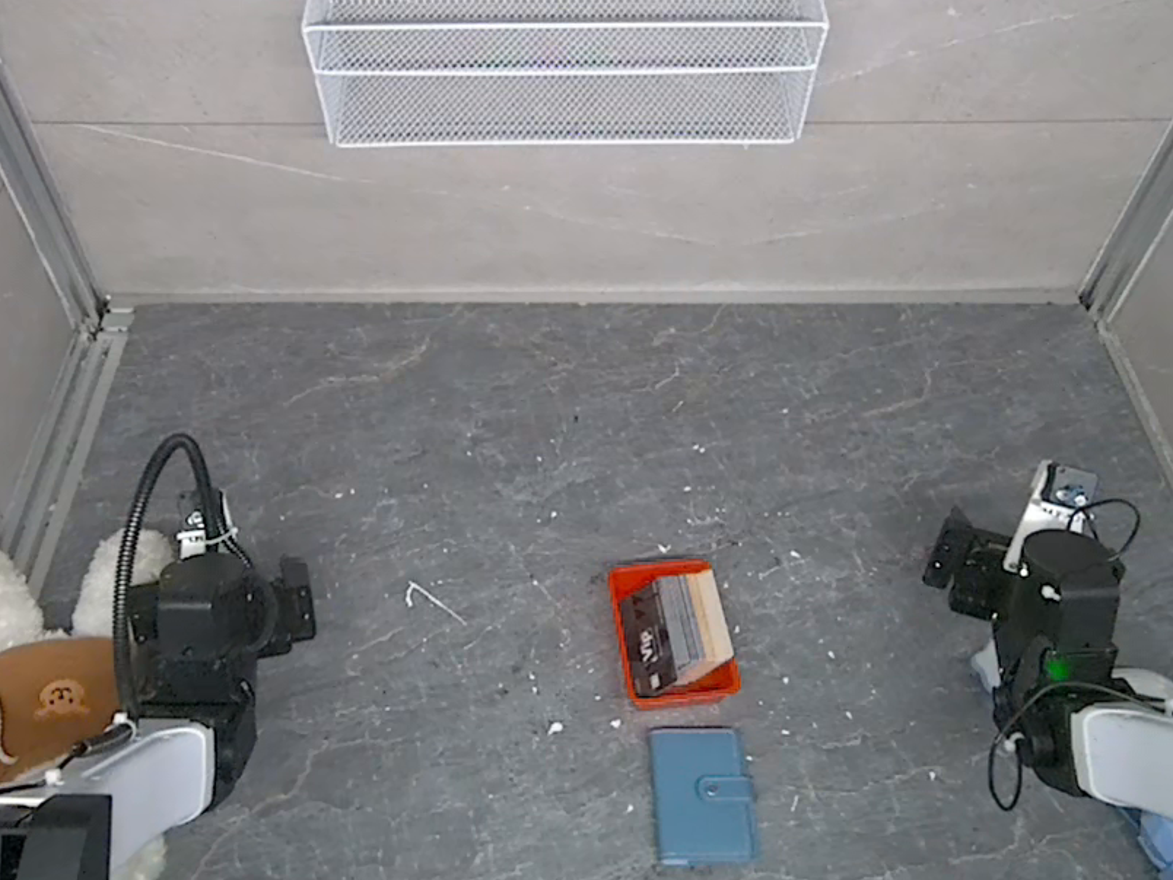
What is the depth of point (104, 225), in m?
1.19
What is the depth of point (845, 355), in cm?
118.3
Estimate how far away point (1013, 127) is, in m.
1.09
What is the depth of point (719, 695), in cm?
91.5
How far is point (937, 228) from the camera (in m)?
1.20
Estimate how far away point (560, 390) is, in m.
1.15
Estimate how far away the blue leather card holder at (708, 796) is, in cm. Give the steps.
Physical span ≈ 8.7 cm
Opposite edges: (654, 796), (762, 796)
Apparent span = 762 - 654 = 108 px
Focal length ≈ 1060 px
Distance from the camera = focal length · physical span / apparent span = 1060 · 8.7 / 108 = 85.4 cm
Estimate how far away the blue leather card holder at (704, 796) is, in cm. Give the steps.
Physical span ≈ 11.4 cm
Opposite edges: (704, 724), (704, 869)
Apparent span = 869 - 724 = 145 px
Distance from the camera = focal length · physical span / apparent span = 1060 · 11.4 / 145 = 83.3 cm
